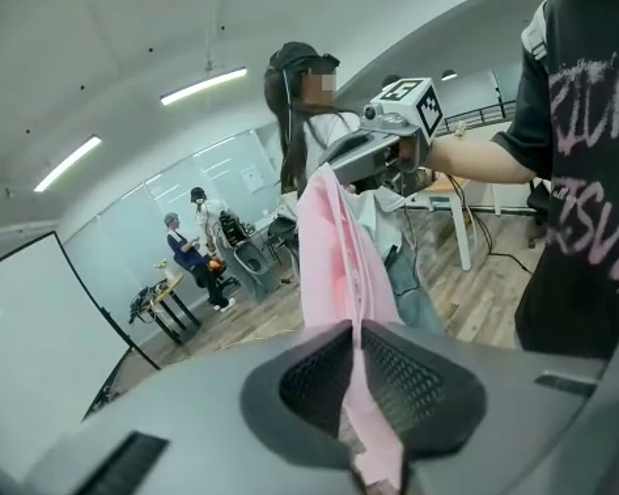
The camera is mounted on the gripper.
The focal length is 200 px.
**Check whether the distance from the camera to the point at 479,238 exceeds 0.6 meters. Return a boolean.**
true

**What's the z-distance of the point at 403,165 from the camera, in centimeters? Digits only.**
21.9

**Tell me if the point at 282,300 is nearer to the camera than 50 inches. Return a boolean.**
false

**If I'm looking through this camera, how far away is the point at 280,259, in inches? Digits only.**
138.1

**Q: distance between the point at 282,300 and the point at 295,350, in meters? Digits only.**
2.438

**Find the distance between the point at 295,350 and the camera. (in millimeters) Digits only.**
82

